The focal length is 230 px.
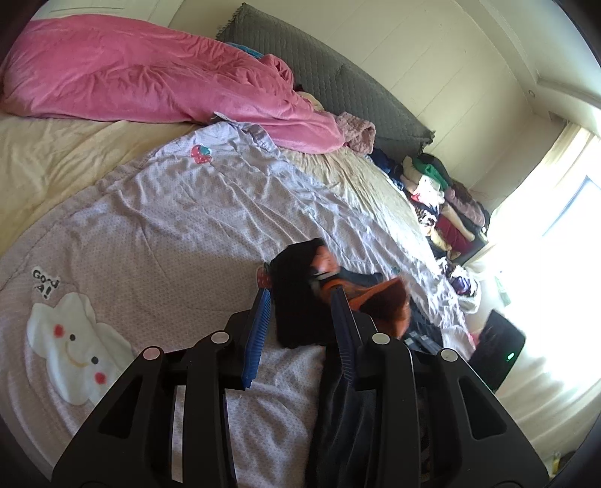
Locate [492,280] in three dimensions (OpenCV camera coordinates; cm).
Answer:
(175.4, 37.3, 154.7)

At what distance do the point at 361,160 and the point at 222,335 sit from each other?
5.398 ft

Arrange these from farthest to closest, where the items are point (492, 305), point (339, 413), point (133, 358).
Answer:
point (492, 305), point (339, 413), point (133, 358)

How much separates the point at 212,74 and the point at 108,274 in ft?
2.203

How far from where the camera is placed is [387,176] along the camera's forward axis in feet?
5.648

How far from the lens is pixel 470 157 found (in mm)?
2053

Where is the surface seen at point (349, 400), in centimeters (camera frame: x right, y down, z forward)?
(6.5, 21.4, 24.8)

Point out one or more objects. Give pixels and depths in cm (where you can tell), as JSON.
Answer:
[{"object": "black garment", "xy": [296, 300], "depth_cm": 24.3}, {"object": "pink duvet", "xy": [150, 78], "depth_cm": 40.1}, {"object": "grey headboard", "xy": [338, 78], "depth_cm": 160.9}, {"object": "orange cuff", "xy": [382, 300]}]

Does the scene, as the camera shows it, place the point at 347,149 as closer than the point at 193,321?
No

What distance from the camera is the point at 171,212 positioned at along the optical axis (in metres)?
0.298

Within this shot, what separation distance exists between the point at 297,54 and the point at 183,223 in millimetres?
1941

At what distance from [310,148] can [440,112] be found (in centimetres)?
195.2

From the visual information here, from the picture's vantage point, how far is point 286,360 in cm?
25.3

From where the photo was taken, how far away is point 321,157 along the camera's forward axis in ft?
3.278

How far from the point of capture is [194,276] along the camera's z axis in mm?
265

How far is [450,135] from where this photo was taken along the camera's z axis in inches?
77.12

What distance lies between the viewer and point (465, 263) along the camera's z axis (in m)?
1.744

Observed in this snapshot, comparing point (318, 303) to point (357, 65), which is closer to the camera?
point (318, 303)
